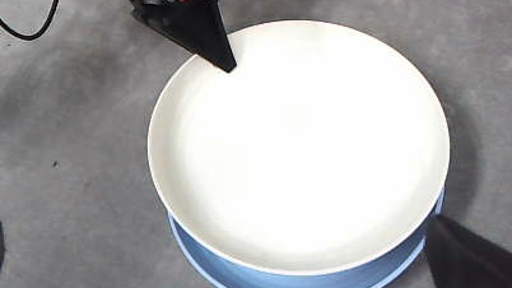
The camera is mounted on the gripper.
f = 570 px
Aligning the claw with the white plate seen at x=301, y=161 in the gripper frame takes 0.063 metres right and 0.122 metres down.
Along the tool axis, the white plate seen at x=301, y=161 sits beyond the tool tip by 0.266 metres.
